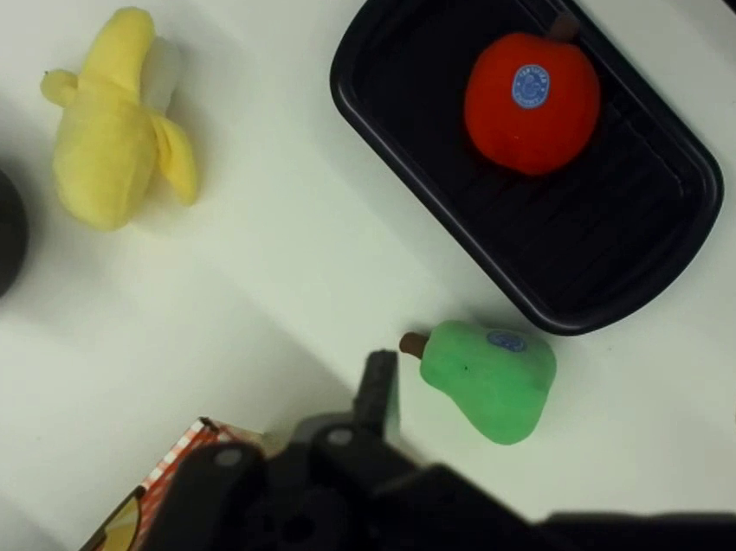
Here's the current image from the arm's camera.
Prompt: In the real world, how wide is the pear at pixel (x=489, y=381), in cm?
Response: 8.1 centimetres

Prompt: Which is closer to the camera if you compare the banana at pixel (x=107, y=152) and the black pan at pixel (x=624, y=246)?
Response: the banana

